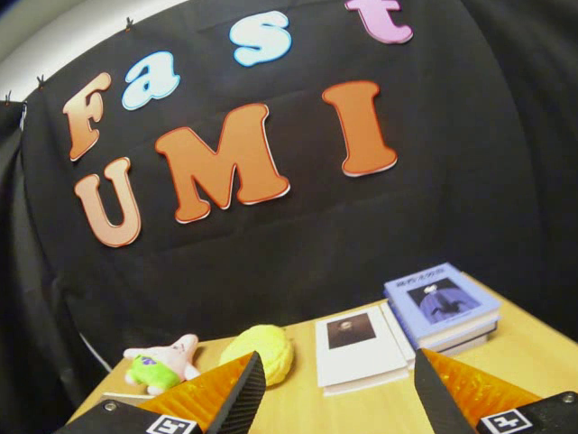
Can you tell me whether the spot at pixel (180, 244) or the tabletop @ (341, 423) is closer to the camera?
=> The tabletop @ (341, 423)
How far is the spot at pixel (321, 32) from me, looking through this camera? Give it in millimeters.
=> 752 mm
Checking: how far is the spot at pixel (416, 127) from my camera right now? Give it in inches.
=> 30.1 in
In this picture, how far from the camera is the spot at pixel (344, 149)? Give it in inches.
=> 31.3 in
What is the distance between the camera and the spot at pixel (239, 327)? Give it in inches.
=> 35.2 in
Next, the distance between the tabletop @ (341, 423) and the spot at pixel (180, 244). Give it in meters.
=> 0.719 m
